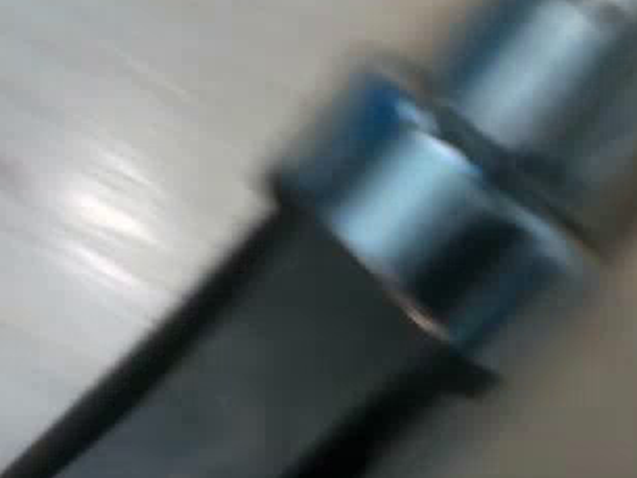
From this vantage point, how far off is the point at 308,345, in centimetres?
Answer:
9.7 cm
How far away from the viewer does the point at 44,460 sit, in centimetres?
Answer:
10.5 cm
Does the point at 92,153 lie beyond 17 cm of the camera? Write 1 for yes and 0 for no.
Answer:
0
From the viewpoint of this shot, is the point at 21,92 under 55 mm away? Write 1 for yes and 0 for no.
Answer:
0
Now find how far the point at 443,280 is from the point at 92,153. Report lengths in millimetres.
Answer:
43 mm
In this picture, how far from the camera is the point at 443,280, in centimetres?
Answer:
9.3 cm
